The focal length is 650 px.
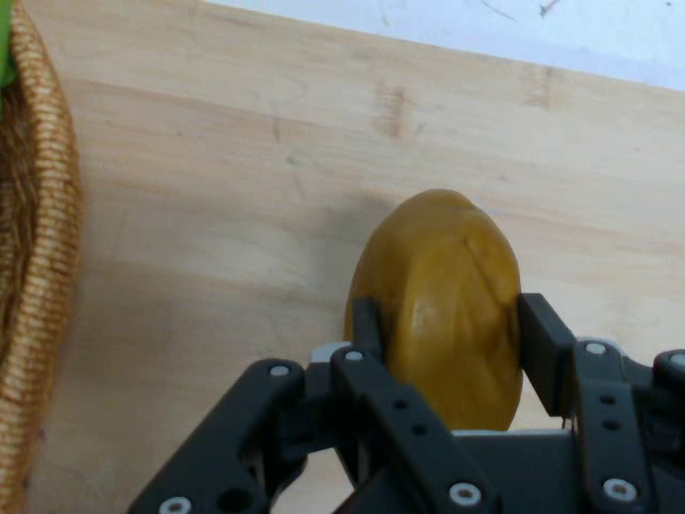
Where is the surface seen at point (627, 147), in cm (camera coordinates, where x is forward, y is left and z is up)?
(27.8, -12.1, 4.6)

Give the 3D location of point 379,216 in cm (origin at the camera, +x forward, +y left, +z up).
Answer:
(26.5, -1.5, 1.6)

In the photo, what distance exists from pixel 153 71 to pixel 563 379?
0.202 meters

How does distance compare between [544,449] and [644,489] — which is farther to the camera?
[544,449]

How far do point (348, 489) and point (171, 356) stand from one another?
3.30 inches

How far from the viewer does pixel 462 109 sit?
0.276 meters

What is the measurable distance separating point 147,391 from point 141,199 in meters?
0.075

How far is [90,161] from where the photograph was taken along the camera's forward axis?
0.261 m

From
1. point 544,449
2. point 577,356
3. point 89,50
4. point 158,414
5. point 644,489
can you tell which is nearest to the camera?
point 644,489

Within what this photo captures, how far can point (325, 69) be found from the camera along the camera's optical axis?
27.5 centimetres

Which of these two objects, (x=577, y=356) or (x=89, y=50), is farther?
(x=89, y=50)

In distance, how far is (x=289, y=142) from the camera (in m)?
0.268

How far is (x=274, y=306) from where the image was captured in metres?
0.255

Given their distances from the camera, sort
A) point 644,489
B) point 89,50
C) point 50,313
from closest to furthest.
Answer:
point 644,489
point 50,313
point 89,50

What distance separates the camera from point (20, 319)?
0.590 feet

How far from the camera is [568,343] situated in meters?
0.158

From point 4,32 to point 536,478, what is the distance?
0.178m

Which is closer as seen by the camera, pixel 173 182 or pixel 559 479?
pixel 559 479

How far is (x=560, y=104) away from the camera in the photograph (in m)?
0.279

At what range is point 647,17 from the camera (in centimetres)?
29.4

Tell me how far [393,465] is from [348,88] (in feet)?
0.650

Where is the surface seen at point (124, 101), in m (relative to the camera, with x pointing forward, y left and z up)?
(0.267, 0.089, 0.063)

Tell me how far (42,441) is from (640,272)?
242 millimetres
